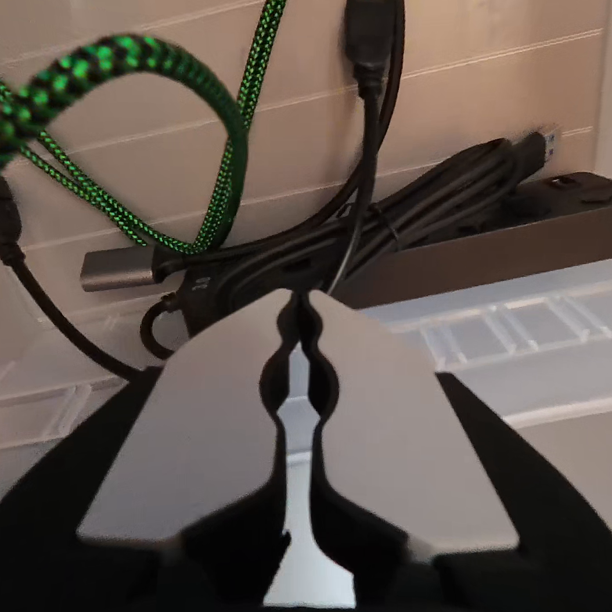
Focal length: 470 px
Measured from the camera, the surface at column 500, row 12 is seventeen centimetres away.
Subtracting the depth of the surface at column 64, row 467 from that of the surface at column 517, row 86 gives eleven centimetres.
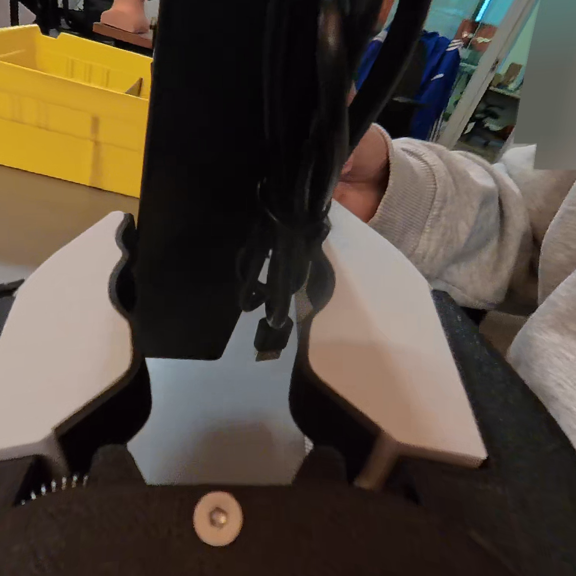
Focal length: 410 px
Measured from the camera, the surface at column 571, row 420 is twenty-three centimetres away.
Subtracting the depth of the surface at column 281, row 109 from that of the surface at column 24, row 116 gives twenty-three centimetres.
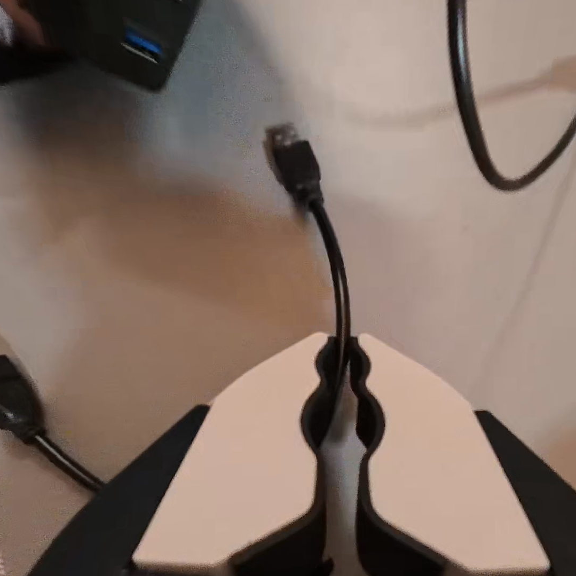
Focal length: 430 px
Measured from the camera, the surface at column 208, row 565 is six centimetres away.
Subtracting the depth of the surface at column 211, row 423 from that of the surface at column 388, row 62 gives twelve centimetres.
